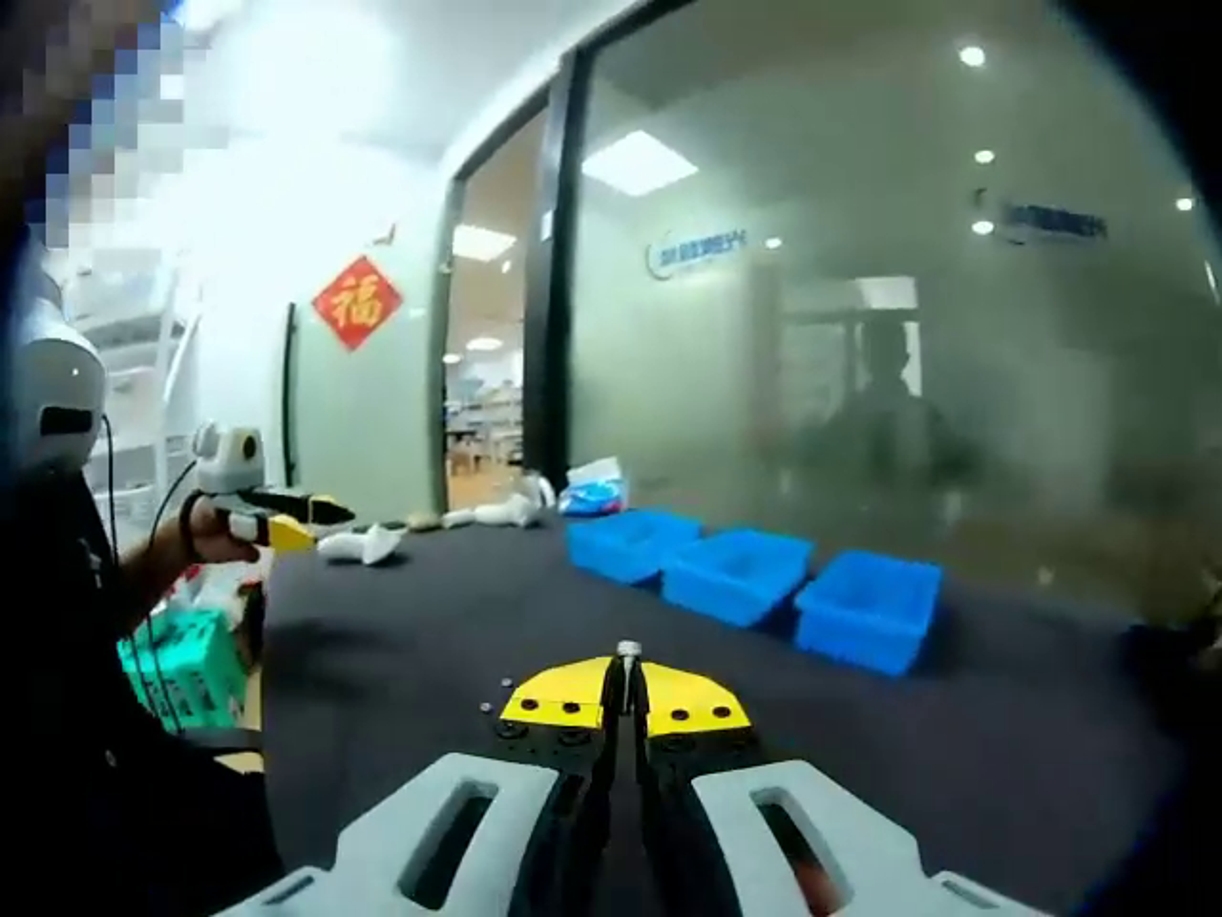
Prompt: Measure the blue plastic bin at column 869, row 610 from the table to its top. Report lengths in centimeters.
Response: 5.1

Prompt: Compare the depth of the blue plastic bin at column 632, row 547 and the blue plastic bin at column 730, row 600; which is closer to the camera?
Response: blue plastic bin at column 730, row 600

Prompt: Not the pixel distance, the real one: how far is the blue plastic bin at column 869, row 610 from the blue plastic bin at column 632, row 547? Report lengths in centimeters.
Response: 28.8

